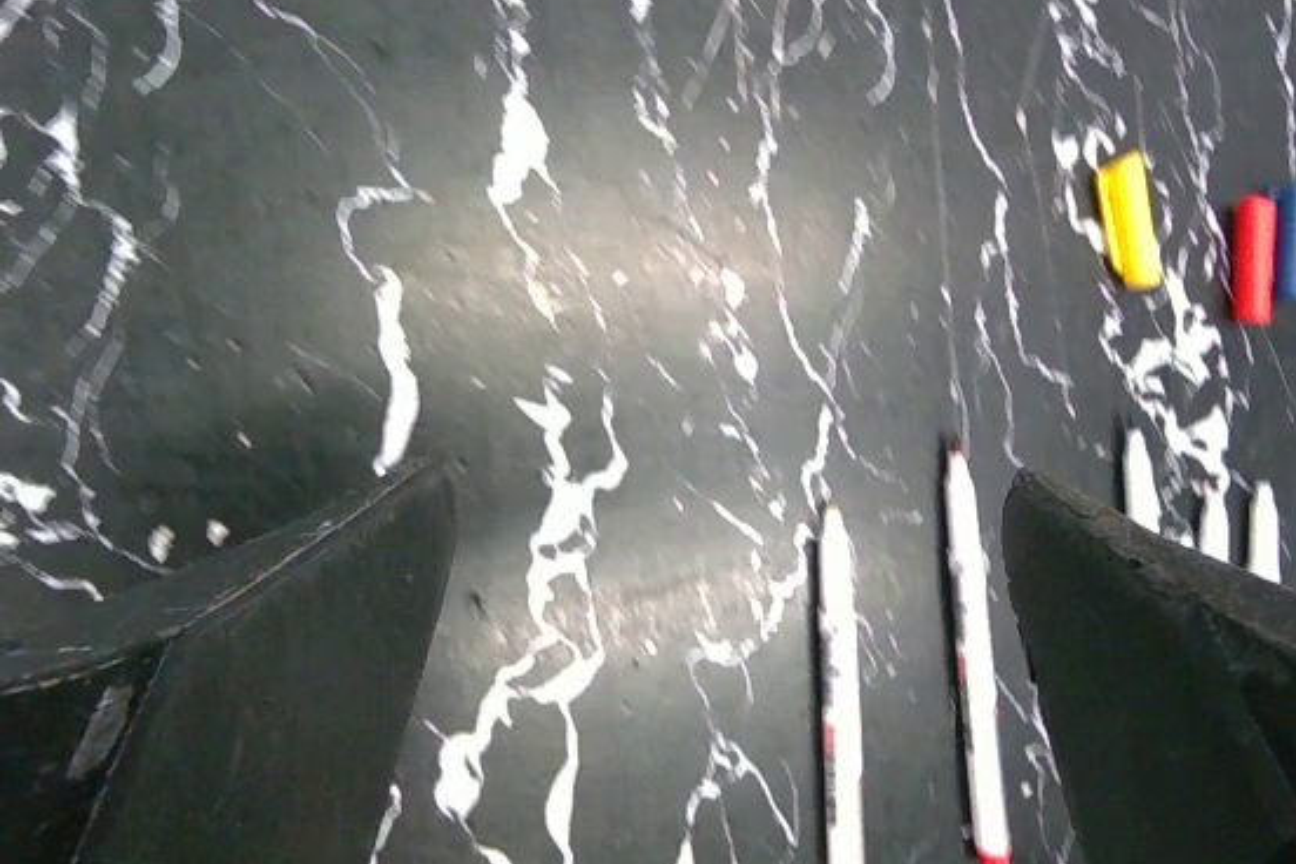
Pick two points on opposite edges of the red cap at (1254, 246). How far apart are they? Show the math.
Actual size ≈ 4.4 cm
Endpoints: (1254, 196), (1254, 325)
Apparent size = 325 − 196 = 129 px
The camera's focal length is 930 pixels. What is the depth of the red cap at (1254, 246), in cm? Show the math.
Distance from the camera = focal length × actual size ÷ apparent size = 930 × 4.4 ÷ 129 = 31.7 cm
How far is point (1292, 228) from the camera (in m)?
0.320
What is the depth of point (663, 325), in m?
0.252
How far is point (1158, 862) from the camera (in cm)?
9.1
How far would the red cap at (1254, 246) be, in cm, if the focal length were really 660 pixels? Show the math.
Distance from the camera = focal length × actual size ÷ apparent size = 660 × 4.4 ÷ 129 = 22.5 cm
